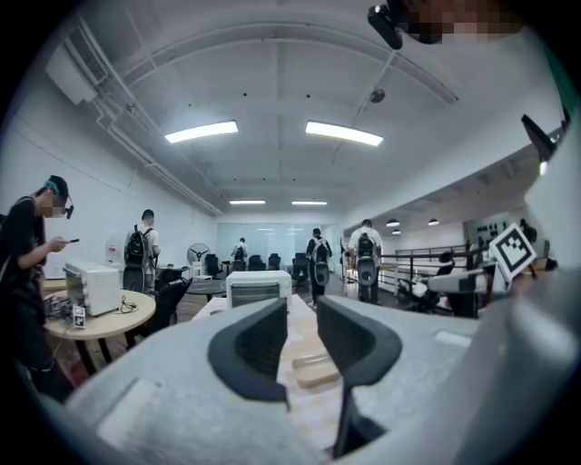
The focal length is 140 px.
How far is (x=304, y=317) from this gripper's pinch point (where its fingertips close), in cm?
85.8

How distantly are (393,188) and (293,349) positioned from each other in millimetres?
3826

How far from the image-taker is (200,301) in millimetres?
2633

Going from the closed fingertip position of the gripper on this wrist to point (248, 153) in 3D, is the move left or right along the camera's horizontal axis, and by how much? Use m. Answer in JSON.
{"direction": "left", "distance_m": 1.259}

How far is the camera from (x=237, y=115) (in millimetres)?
2049

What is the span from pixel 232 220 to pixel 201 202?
1594mm

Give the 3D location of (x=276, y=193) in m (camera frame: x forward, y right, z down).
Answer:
(5.431, -0.809, -1.442)

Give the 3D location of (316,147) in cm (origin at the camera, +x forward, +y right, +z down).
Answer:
(311.9, 50.0, -205.1)

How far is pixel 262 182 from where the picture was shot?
4712mm

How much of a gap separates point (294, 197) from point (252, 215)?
1.856m

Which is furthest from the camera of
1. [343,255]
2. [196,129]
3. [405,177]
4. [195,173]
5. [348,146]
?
[343,255]

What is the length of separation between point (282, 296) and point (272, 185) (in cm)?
446.8

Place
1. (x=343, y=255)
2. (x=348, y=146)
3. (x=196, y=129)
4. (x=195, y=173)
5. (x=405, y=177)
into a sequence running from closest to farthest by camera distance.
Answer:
(x=196, y=129), (x=405, y=177), (x=348, y=146), (x=195, y=173), (x=343, y=255)

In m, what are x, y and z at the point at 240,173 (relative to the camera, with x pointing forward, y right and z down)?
(4.064, -1.817, -1.823)

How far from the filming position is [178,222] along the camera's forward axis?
3166 mm

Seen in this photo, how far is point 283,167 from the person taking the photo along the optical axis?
3974 millimetres

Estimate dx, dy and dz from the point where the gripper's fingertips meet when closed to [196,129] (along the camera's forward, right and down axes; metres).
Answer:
(1.295, -1.401, -1.450)

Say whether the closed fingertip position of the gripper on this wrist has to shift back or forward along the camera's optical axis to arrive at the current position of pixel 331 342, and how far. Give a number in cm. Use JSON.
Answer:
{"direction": "back", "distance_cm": 2.7}

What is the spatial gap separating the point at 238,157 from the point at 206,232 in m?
3.098

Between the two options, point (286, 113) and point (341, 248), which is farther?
point (341, 248)

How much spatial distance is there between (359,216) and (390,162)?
6.690 ft

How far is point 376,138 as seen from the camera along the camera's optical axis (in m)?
1.664

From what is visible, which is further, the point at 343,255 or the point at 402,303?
the point at 343,255

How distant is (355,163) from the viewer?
3.691m

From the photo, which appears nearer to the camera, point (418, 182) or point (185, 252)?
point (418, 182)

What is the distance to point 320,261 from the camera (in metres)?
2.698

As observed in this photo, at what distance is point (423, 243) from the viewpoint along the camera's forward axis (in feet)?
13.648
